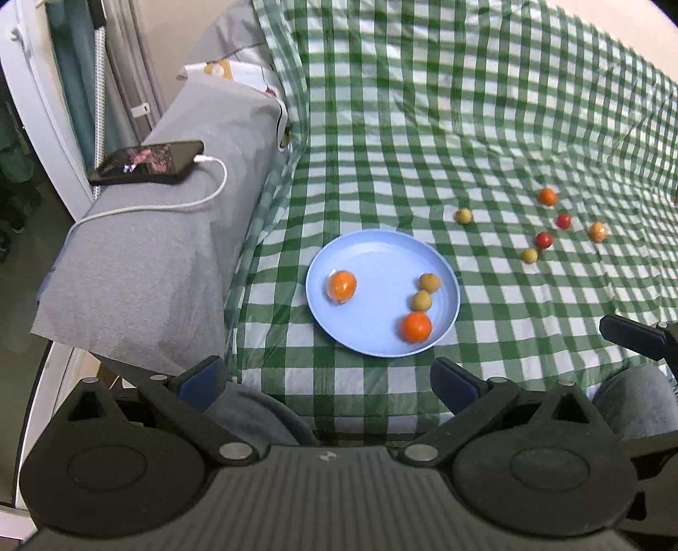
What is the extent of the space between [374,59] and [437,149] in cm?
24.3

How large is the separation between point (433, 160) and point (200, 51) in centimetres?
57.1

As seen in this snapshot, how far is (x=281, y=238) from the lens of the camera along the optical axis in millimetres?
458

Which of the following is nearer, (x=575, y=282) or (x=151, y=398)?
(x=151, y=398)

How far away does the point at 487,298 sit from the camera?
0.401 m

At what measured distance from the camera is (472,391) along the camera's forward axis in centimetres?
9.8

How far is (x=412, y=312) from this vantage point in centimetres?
36.3

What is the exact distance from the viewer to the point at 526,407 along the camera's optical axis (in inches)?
3.03

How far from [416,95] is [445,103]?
0.072 m

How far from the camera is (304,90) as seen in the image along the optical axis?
1.789 ft

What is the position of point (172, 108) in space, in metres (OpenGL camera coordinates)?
(-0.258, 0.283, -0.409)

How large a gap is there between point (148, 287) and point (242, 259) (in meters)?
0.172

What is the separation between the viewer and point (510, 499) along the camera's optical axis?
0.040 m

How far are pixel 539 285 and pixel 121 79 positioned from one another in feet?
3.421

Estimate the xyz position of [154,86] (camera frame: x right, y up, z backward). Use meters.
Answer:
(-0.571, 0.634, -0.756)

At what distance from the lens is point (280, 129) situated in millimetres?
555

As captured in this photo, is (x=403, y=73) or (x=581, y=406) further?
(x=403, y=73)

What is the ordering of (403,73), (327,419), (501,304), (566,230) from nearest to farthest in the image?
1. (327,419)
2. (501,304)
3. (566,230)
4. (403,73)

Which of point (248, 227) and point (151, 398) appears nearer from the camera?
point (151, 398)

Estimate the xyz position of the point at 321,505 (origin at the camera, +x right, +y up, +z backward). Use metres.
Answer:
(-0.002, -0.039, -0.045)

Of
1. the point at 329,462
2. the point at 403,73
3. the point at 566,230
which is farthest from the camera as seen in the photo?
the point at 403,73

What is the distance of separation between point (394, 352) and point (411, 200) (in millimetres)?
291

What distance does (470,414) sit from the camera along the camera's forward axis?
7.3cm
